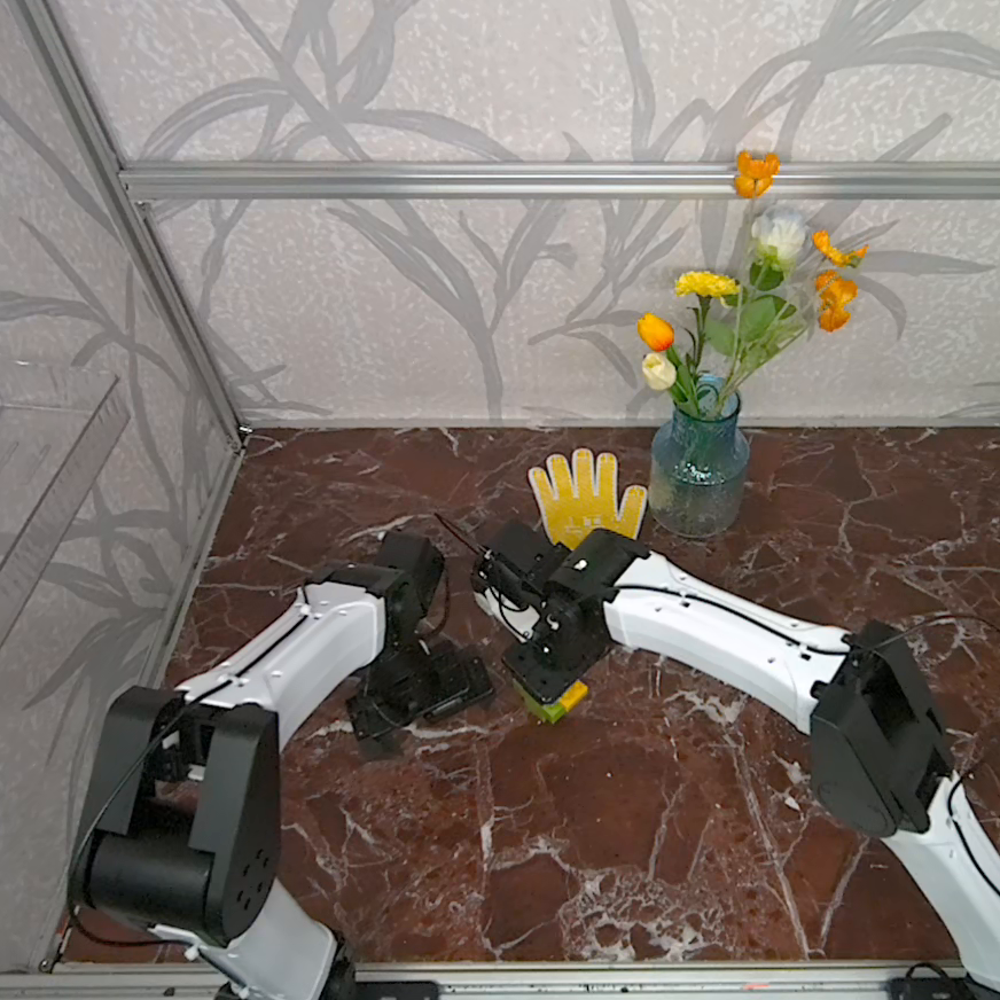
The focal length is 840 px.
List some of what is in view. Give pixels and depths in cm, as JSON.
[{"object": "artificial flower bouquet", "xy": [737, 330], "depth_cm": 96.8}, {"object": "blue glass vase", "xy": [701, 454], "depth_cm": 105.6}]
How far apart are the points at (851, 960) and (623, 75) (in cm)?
91.5
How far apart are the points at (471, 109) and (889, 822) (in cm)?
80.7
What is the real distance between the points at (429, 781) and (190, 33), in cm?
80.9
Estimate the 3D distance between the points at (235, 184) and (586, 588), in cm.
65.7
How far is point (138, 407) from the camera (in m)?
1.04
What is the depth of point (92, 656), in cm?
94.9
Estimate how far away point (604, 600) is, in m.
0.64
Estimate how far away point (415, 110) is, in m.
0.92
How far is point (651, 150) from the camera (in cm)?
96.0
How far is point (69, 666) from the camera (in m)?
0.91
